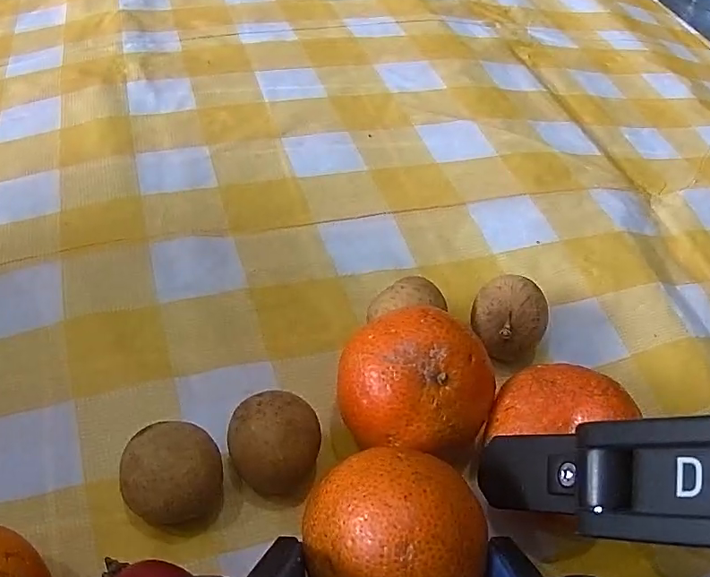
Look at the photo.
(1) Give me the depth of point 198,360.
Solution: 20.2 centimetres.
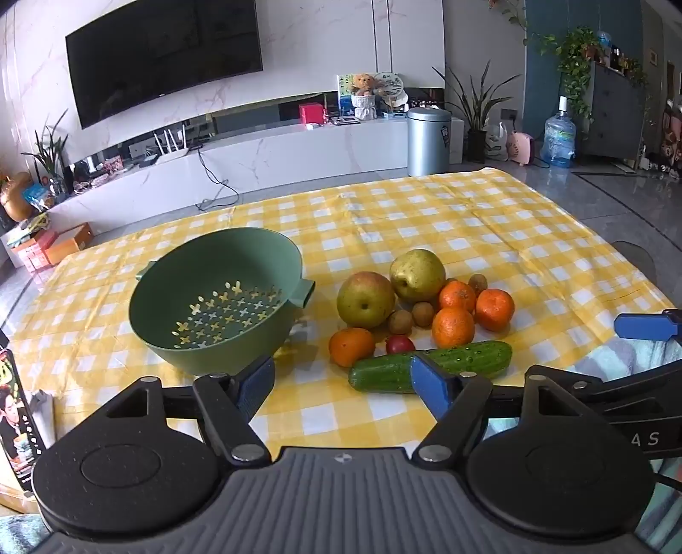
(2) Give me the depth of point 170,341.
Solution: 33.1 centimetres.
